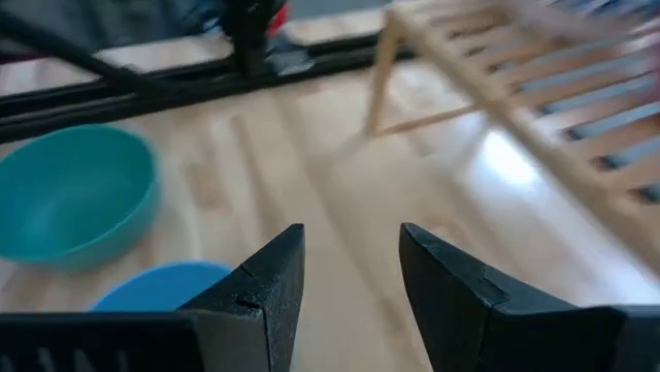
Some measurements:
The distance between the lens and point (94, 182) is 36 centimetres.
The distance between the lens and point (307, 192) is 39 centimetres.
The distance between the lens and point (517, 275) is 34 centimetres.
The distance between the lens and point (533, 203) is 39 centimetres.
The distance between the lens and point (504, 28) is 31 centimetres.
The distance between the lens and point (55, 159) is 33 centimetres.
